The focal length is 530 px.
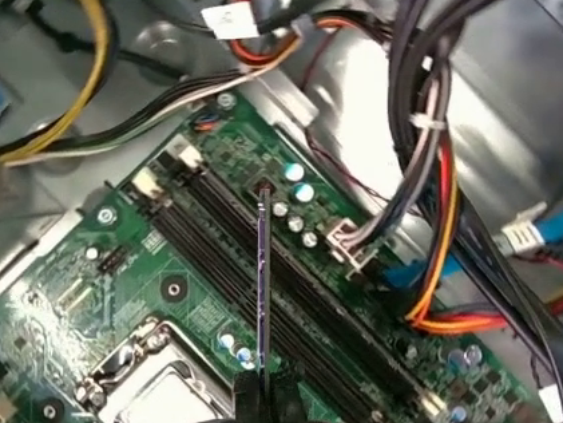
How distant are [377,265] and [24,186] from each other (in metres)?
0.151

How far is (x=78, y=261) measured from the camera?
0.226 meters

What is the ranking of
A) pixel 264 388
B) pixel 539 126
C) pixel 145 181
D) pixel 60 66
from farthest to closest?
pixel 539 126 > pixel 60 66 > pixel 145 181 > pixel 264 388

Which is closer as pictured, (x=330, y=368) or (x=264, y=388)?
(x=264, y=388)

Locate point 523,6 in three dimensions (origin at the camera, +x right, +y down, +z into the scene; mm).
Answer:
(119, -101, 266)

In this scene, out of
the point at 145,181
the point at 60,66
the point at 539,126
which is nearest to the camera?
the point at 145,181

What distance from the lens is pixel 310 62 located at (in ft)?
0.811

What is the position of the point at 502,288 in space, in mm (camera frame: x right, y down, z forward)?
(77, 27, 194)

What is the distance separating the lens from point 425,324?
21.2 cm

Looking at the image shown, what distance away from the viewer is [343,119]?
0.833 feet

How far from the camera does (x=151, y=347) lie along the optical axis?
228 millimetres

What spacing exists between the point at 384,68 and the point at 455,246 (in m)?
0.100

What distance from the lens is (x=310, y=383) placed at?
235mm

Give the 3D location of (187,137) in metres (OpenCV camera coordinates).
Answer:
(-0.041, -0.033, 0.230)

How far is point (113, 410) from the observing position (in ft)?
0.732

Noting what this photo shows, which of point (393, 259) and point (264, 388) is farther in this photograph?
point (393, 259)

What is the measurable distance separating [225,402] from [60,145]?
129mm

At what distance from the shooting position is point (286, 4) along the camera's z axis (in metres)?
0.167

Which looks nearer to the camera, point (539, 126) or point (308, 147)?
point (308, 147)

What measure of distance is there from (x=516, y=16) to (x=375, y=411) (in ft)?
0.655

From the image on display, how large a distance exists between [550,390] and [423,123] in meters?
0.106

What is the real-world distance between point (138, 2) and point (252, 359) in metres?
0.170

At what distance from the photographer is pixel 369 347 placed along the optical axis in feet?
0.766
